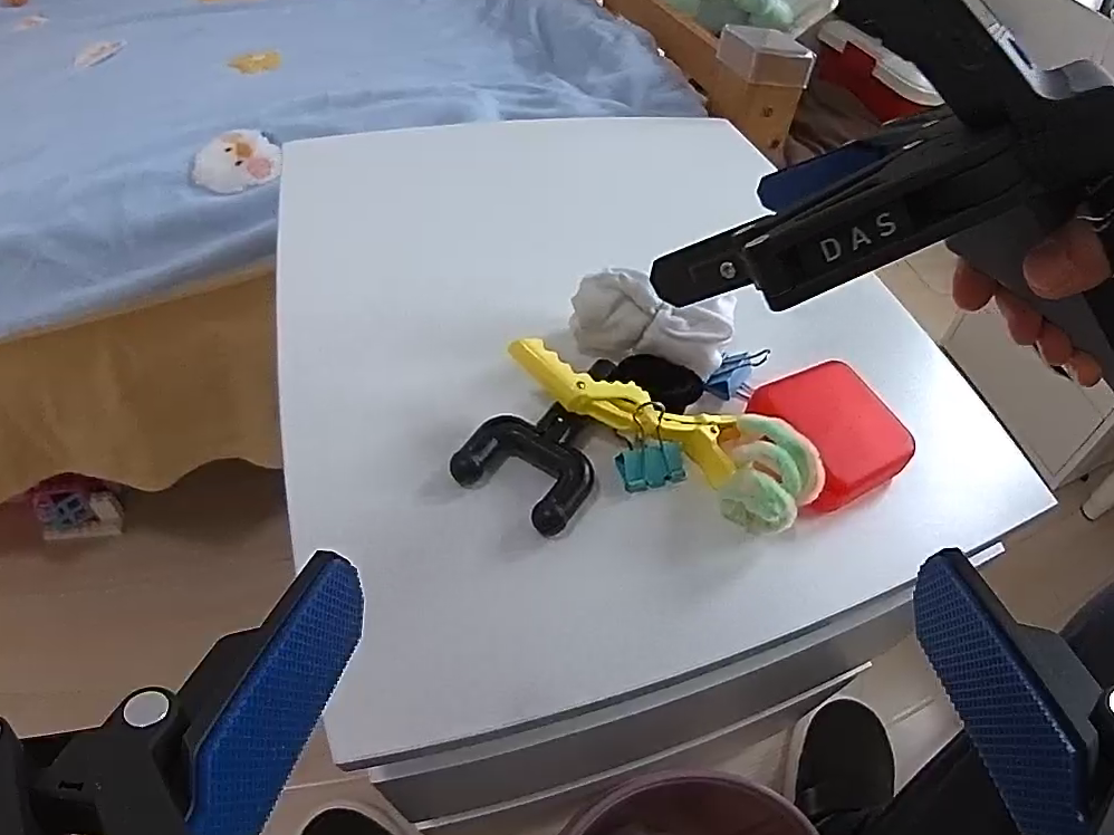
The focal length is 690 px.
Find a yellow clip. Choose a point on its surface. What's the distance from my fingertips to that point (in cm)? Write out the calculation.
Where the fingertips would meet: pixel (637, 553), depth ≈ 13.1 cm
Yellow clip: pixel (627, 410), depth ≈ 27.0 cm
Ahead = object depth − fingertip depth = 27.0 − 13.1 = 13.9 cm
Right of the fingertips ≈ -0.4 cm
Down from the fingertips ≈ -2.1 cm
Distance = √(ahead² + right² + down²) = √(13.9² + (-0.4)² + (-2.1)²) = 14.1 cm
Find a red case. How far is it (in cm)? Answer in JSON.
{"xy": [863, 441], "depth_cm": 28.4}
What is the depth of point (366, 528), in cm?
23.5
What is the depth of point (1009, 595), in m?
0.842
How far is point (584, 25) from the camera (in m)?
0.707
